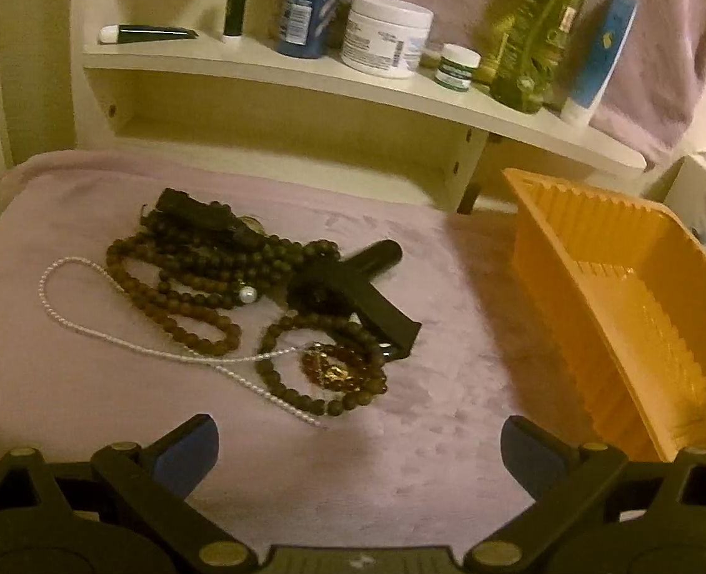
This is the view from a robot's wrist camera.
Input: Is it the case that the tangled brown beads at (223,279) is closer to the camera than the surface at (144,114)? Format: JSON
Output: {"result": true}
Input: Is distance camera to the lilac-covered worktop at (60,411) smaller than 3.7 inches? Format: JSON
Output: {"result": false}
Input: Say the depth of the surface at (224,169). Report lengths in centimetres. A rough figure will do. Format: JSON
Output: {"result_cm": 38}
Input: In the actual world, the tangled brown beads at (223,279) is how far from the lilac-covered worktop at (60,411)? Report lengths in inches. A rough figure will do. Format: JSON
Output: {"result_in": 5}
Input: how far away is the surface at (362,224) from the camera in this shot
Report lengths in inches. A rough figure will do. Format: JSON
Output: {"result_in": 14}
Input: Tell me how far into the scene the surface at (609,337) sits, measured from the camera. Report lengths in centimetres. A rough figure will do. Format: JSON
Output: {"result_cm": 22}
